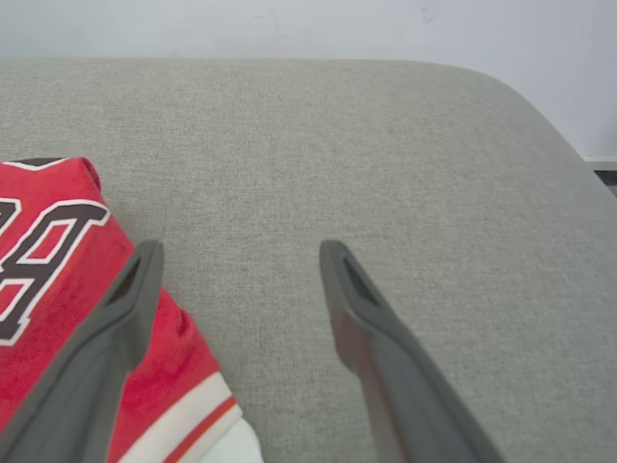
Which one is closer up, the spot at column 239, row 319 or the spot at column 486, row 45? Format: JSON

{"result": "spot at column 239, row 319"}

For the spot at column 98, row 274 and the spot at column 210, row 137, which is farther from the camera? Format: JSON

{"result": "spot at column 210, row 137"}

Distance of the spot at column 539, row 195 from the lens? (Unit: centimeters) A rough figure will do. Format: JSON

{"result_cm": 30}

Could you estimate how far the spot at column 360, row 64 is from the camera? (Unit: centimeters) A rough figure will do. Format: JSON

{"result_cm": 41}

What depth would a depth sensor at the camera report for the spot at column 526, row 320? (Unit: centimeters) A rough figure will do. Format: JSON

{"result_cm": 23}

What's the 3D distance the spot at column 239, row 319 to the spot at column 98, row 274? (Unit: centimeters) A rough figure will do. Format: JSON

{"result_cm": 7}

